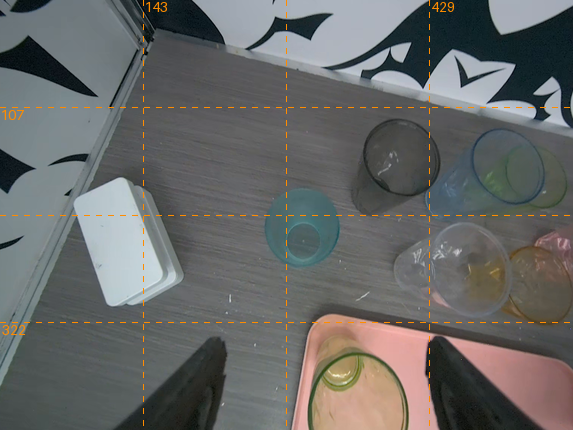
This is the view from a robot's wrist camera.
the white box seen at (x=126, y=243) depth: 34.3 centimetres.
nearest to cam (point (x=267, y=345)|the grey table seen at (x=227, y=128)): Point (x=267, y=345).
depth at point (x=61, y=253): 40.5 centimetres.
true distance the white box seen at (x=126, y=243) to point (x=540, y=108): 69.2 centimetres.
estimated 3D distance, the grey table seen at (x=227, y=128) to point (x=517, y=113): 53.8 centimetres.
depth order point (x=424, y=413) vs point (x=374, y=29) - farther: Point (x=374, y=29).
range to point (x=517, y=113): 41.9 centimetres.
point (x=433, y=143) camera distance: 25.4 centimetres.
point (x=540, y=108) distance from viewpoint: 39.4 centimetres.
